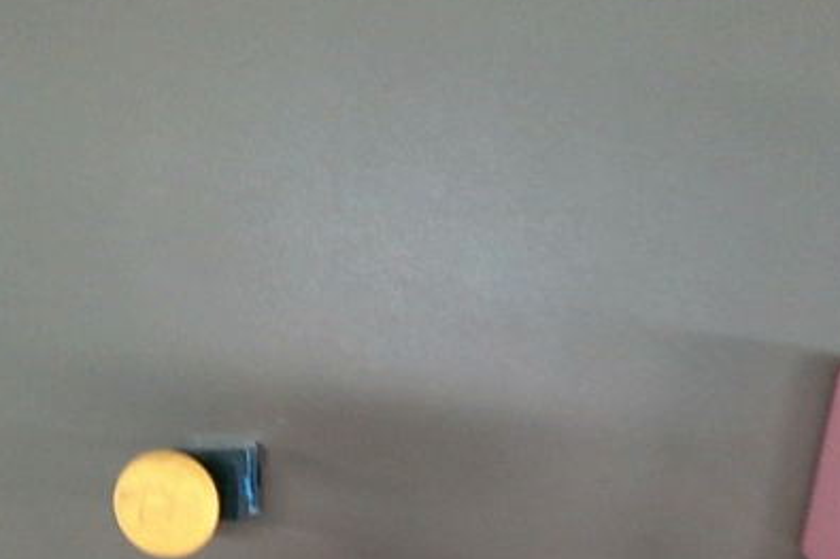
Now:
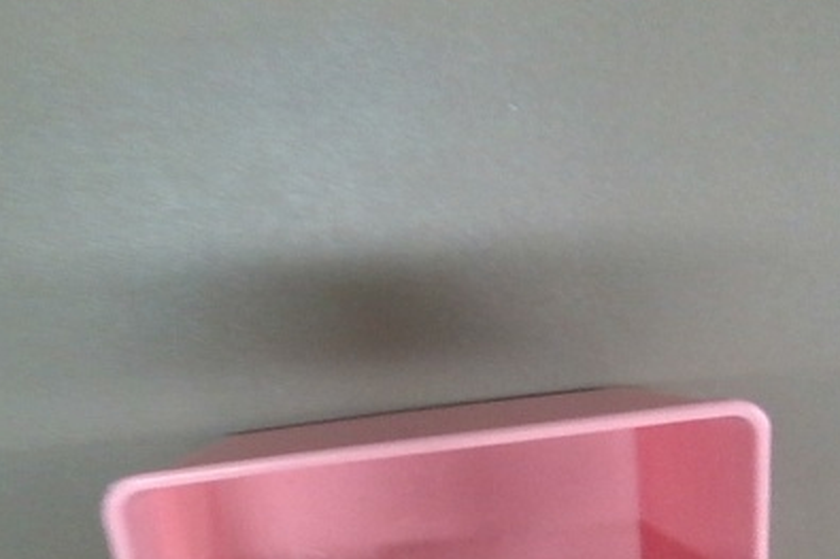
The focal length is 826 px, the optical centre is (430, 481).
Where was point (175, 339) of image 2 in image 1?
out of view
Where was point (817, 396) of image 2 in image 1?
out of view
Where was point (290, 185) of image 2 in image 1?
out of view
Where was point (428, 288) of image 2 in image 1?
out of view
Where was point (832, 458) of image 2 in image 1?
out of view
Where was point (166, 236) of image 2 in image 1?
out of view
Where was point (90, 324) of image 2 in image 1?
[798, 259]
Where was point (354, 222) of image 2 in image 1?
out of view
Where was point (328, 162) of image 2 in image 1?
out of view
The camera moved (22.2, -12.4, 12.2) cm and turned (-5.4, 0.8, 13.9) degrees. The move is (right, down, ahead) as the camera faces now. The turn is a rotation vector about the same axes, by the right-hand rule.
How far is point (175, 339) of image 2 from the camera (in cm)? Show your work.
In image 1: out of view, so can't triangulate
Estimated depth ≈ 23.5 cm
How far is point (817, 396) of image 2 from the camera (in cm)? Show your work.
In image 1: out of view, so can't triangulate
Estimated depth ≈ 25.6 cm
